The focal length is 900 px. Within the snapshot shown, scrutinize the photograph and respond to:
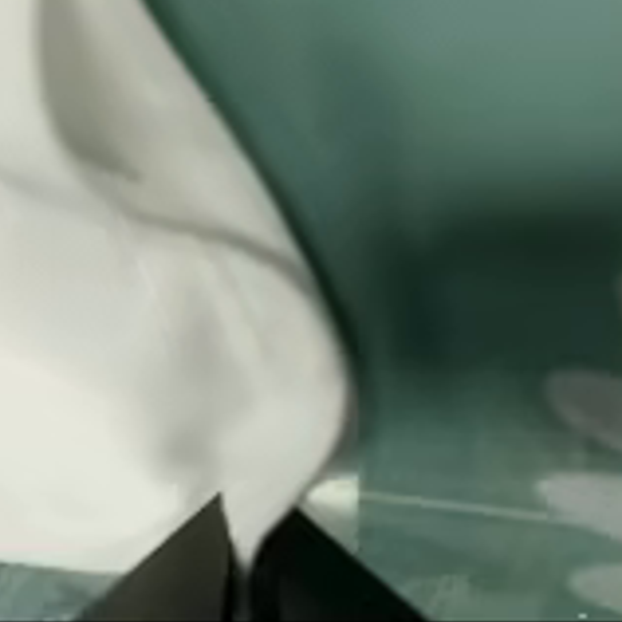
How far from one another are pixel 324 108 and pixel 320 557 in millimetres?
76

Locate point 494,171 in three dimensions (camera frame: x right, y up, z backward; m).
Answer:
(0.024, 0.018, -0.121)

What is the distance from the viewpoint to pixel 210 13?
0.12m

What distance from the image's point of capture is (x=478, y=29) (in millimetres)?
109

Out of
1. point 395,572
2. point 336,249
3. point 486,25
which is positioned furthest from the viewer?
point 395,572

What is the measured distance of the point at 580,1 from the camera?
0.337ft

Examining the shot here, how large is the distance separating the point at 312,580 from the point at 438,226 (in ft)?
0.20

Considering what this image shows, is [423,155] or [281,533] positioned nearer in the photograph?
[423,155]

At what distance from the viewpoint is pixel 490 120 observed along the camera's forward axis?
11.6cm

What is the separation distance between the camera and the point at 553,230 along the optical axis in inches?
4.87

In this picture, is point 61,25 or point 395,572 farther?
point 395,572

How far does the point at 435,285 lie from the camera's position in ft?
0.45

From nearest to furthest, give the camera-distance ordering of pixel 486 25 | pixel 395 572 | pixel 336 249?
1. pixel 486 25
2. pixel 336 249
3. pixel 395 572

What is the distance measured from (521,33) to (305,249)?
0.158 ft

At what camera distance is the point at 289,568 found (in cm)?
15.0

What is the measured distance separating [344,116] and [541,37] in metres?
0.03

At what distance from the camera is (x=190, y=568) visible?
147mm

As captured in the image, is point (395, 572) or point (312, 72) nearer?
point (312, 72)

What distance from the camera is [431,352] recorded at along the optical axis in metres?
0.15

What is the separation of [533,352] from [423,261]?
2.2 cm

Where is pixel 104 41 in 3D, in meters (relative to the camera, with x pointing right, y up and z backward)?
(-0.029, 0.038, -0.127)

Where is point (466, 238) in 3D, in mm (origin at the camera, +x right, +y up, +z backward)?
(22, 10, -129)
